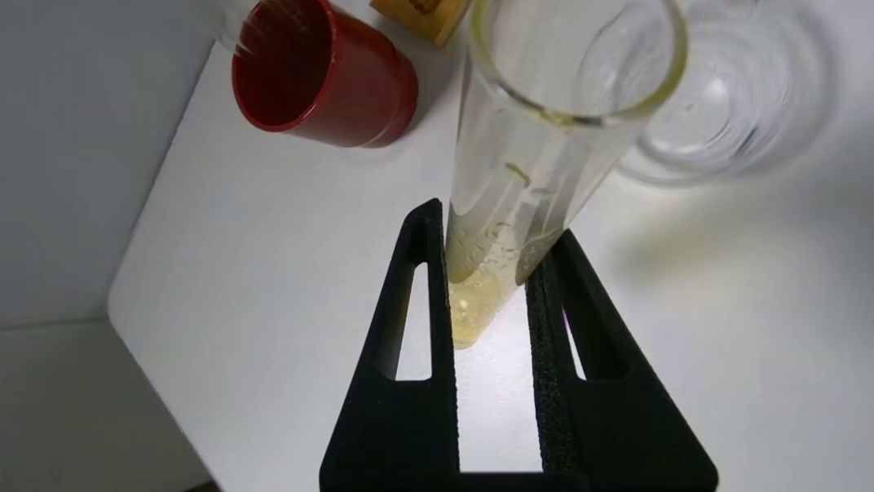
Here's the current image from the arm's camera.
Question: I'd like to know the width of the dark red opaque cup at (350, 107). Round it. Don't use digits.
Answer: three inches

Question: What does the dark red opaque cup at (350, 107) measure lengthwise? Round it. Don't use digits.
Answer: four inches

